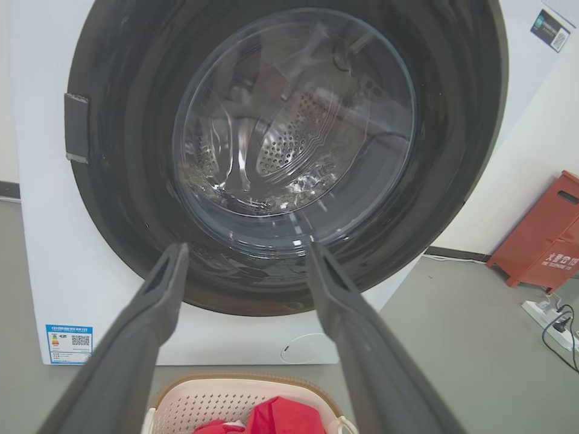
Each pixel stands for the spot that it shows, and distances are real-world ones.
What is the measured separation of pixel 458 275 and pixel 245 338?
89.8 cm

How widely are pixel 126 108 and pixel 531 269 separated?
137.9 cm

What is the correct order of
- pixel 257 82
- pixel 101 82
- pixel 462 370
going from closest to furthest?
1. pixel 101 82
2. pixel 257 82
3. pixel 462 370

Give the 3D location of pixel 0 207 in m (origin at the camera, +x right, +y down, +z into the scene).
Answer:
(-0.731, -0.022, 0.633)

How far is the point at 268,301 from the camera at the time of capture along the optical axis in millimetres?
420

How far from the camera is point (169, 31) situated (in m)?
0.222

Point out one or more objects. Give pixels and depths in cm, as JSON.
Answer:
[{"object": "red box", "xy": [565, 228], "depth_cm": 109.4}]

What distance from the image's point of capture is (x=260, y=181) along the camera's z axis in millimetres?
392

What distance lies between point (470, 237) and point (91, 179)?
1254 millimetres

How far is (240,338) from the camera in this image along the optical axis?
51.9 cm

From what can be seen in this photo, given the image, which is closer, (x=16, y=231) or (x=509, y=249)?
(x=16, y=231)

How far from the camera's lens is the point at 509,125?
1.384 ft

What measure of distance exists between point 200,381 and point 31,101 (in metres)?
0.392

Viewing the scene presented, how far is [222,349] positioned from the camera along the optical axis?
1.716 feet

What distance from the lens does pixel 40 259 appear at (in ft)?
1.008

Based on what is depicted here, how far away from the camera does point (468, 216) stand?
43.32 inches

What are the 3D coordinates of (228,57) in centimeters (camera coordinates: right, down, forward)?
(-5.9, -15.4, 27.0)
